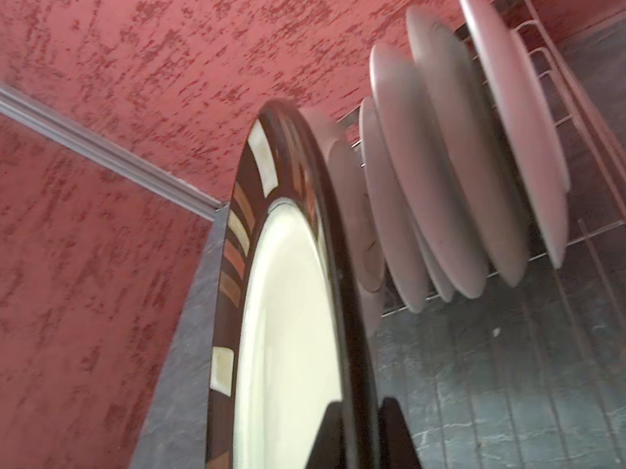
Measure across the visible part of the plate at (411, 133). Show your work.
True size ~ 17.4 cm
Edge pixels: (378, 43), (470, 297)
Apparent size = sqrt((470 - 378)**2 + (297 - 43)**2) = 270 px
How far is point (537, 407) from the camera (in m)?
0.298
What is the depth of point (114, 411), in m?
0.725
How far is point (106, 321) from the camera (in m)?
0.748
